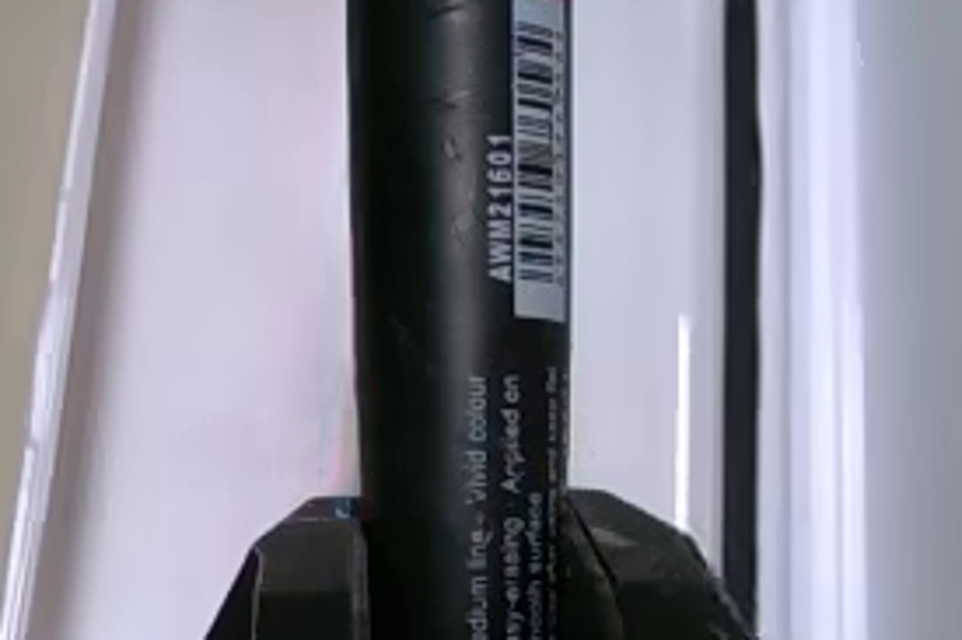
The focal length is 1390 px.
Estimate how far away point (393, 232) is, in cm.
11.1
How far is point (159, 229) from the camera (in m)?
0.172
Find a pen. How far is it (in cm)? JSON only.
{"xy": [467, 323], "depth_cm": 10.9}
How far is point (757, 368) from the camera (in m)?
0.174
